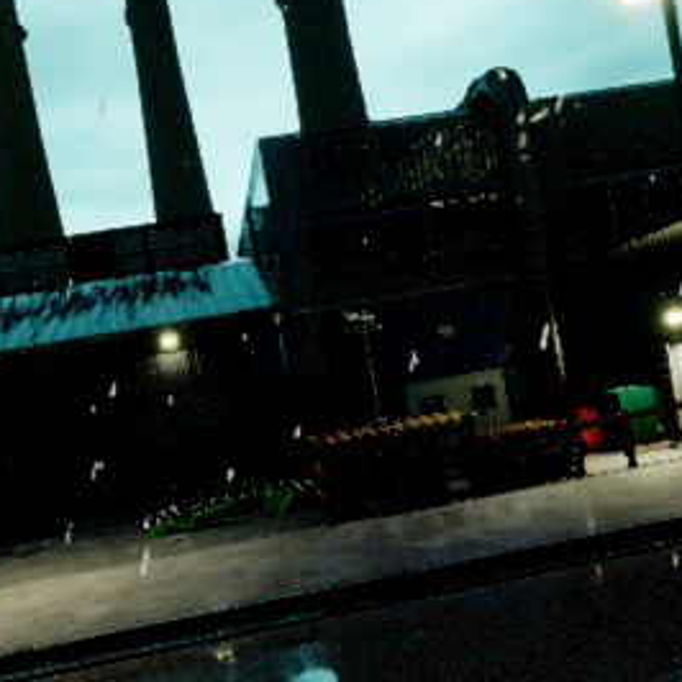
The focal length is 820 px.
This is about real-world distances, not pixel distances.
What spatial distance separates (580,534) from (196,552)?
746 cm

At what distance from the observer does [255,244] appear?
31.5m

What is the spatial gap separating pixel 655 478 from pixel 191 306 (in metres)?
15.3

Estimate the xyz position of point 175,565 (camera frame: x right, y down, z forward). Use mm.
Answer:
(-3021, 4098, 14425)

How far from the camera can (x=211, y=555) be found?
14871mm

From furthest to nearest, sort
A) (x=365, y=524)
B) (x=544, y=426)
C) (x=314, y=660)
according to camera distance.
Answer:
1. (x=544, y=426)
2. (x=365, y=524)
3. (x=314, y=660)

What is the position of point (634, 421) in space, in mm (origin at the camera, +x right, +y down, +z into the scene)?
(7015, 2024, 20041)

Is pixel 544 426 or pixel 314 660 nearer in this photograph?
pixel 314 660

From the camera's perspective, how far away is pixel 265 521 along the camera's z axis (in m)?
19.0

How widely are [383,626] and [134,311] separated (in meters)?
18.3

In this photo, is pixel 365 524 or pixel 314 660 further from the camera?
pixel 365 524

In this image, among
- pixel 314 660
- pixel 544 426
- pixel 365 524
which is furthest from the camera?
pixel 544 426

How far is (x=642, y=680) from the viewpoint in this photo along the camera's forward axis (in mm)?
6823

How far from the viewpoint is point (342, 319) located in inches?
939

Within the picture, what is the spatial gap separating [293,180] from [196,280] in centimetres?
678

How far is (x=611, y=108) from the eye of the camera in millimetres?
25733

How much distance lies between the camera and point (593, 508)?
1329cm

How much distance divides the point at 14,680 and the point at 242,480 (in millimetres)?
14601

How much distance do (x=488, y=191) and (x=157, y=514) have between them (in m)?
13.5

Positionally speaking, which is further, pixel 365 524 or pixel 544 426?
pixel 544 426

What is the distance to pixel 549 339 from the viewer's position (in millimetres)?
23527

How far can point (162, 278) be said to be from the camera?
97.7 feet

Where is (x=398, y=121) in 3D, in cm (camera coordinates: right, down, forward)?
(159, -622, 2451)
